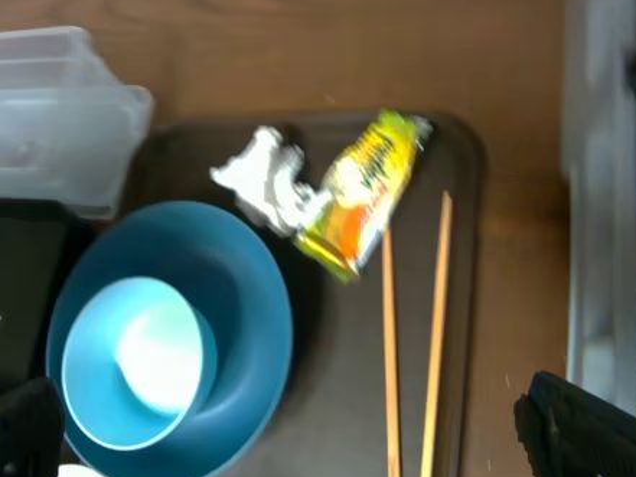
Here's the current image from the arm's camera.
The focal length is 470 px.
> What translation of the gripper, in its own frame, lands the fingertips on the black tray seen at (312, 464)?
Right by 18 millimeters / down by 195 millimeters / forward by 153 millimeters
> Estimate the straight-line distance from the gripper tips to the bowl seen at (139, 362).
314 millimeters
